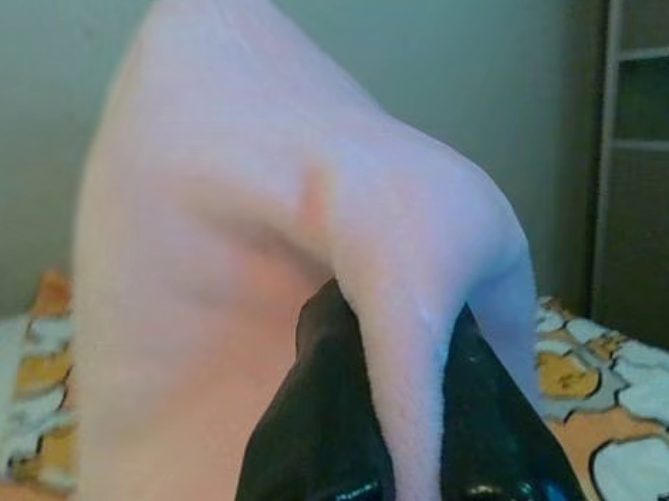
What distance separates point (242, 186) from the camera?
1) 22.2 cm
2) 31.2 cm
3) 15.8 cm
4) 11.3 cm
4
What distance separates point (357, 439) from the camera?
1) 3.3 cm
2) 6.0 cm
2
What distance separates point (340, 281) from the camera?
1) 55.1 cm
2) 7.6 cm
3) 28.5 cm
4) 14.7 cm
2
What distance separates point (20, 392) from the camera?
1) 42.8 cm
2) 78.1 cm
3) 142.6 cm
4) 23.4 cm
2
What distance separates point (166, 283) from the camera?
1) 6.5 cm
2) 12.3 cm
2
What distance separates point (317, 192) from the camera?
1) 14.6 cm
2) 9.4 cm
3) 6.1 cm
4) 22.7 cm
2
